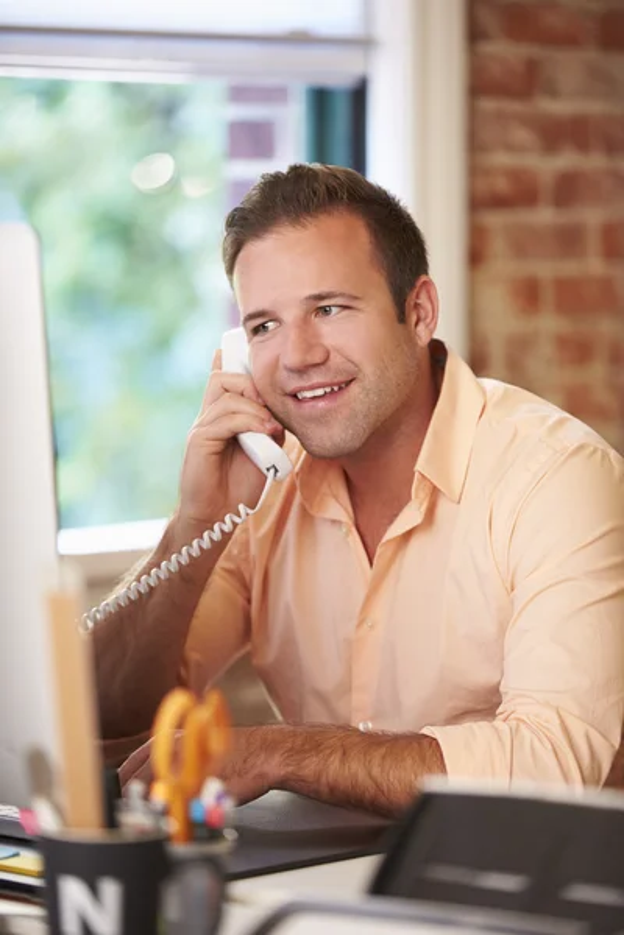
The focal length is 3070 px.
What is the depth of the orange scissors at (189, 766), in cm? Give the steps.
Opposite edges: (186, 689), (177, 843)
Physical size parallel to the image plane ≈ 8.6 cm
Apparent size = √((186 − 177)² + (843 − 689)²) = 154 px
Depth = focal length × physical size / apparent size = 3070 × 8.6 / 154 = 171.4 cm
